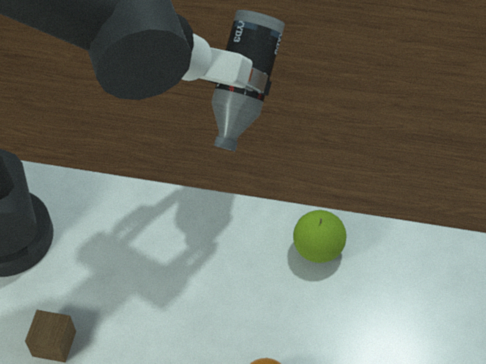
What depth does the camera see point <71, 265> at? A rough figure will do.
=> 4 ft
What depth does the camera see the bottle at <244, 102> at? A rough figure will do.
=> 4 ft
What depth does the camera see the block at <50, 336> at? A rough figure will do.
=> 4 ft
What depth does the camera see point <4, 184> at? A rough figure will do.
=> 4 ft
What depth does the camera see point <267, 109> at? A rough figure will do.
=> 8 ft
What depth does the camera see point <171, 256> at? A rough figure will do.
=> 5 ft
